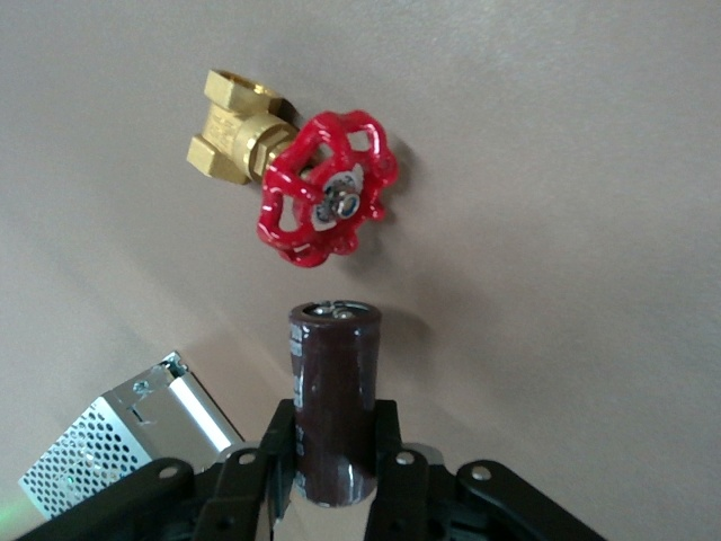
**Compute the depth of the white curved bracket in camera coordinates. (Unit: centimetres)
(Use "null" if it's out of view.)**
null

**How far off is the brass valve from whoever took this picture, in centimetres? (Use "null" if it's out of view.)**
12.1

